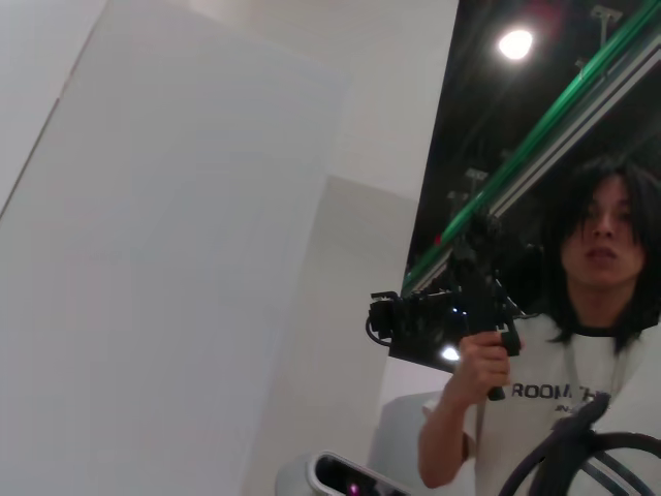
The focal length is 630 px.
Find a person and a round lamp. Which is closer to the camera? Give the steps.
Person: pixel (578, 342), depth ≈ 101.9 cm
Round lamp: pixel (515, 43), depth ≈ 383.5 cm
Compare the depths: 101.9 < 383.5
Closer: person
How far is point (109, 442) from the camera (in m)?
0.727
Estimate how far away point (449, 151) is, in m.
5.283
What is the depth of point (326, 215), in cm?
218.0
